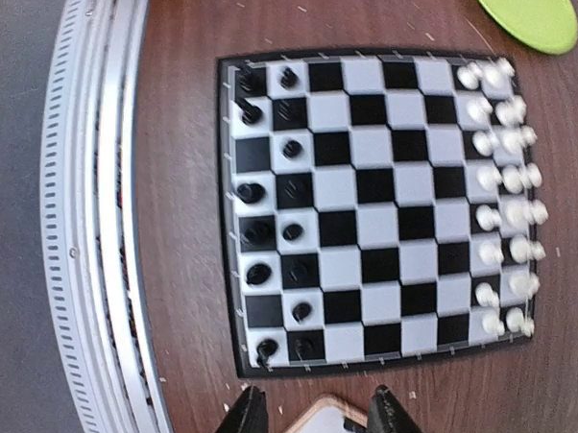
Question: Along the hand's own axes, what displacement gets it to the green plate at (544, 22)?
Answer: The fingertips need to go 26.3 cm to the right, 19.8 cm up and 26.5 cm forward.

Question: Along the hand's own axes, what displacement gets it to the board at (355, 190)?
Answer: The fingertips need to go 3.2 cm to the right, 1.1 cm up and 17.9 cm forward.

